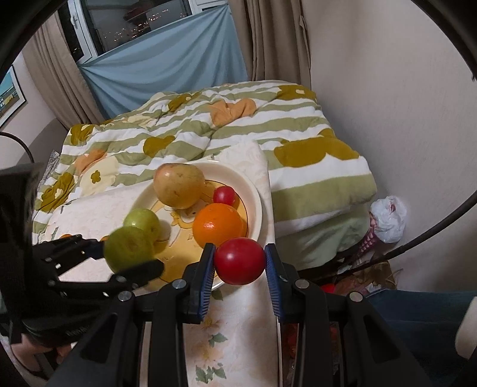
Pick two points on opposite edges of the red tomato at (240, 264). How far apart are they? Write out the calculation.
True size ≈ 3.0 cm
Endpoints: (235, 237), (244, 285)
Size in pixels = sqrt((244 - 235)^2 + (285 - 237)^2) = 49 px
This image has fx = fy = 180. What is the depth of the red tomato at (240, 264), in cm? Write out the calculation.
Depth = focal length * true size / size in pixels = 180 * 3.0 / 49 = 11.0 cm
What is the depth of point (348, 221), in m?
0.44
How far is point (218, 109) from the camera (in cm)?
73.0
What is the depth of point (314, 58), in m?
0.78
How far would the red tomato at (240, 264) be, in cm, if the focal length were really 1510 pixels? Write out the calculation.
Depth = focal length * true size / size in pixels = 1510 * 3.0 / 49 = 92.4 cm
